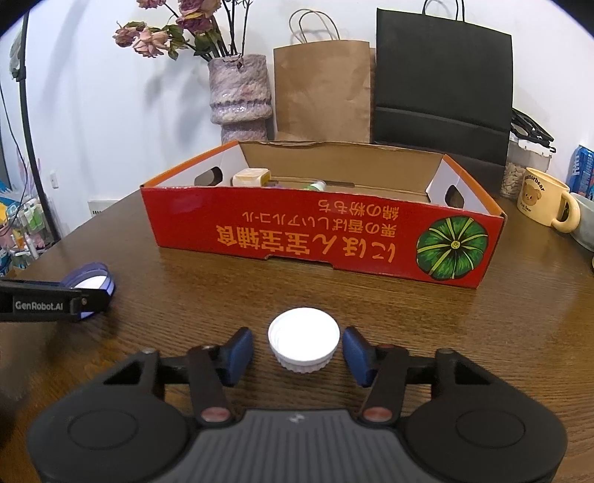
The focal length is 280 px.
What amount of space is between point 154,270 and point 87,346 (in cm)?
10.1

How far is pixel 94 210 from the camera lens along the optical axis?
0.98m

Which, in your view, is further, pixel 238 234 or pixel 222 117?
pixel 222 117

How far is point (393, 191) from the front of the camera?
0.39 meters

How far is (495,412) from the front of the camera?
4.7 centimetres

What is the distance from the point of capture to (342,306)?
0.646ft

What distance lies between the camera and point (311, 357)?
0.14 m

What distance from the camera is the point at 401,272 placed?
0.21 metres

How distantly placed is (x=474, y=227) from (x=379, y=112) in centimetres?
33.4

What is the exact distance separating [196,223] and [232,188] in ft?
0.19

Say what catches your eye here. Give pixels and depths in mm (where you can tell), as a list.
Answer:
- brown paper bag (323, 93): 454 mm
- yellow mug (544, 201)
- black paper bag (444, 93): 347 mm
- open red cardboard box (297, 238): 222 mm
- small white ribbed cap (303, 344): 149 mm
- mottled vase (240, 97): 453 mm

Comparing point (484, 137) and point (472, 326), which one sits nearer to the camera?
point (472, 326)

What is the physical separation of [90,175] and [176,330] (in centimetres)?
115.2

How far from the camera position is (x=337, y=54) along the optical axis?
0.40 meters

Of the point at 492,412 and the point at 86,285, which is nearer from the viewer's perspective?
the point at 492,412

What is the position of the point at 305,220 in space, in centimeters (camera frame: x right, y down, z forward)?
(0.5, -3.7, 20.9)

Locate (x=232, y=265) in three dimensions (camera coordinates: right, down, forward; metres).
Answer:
(-0.059, -0.003, 0.243)

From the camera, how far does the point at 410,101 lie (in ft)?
1.24
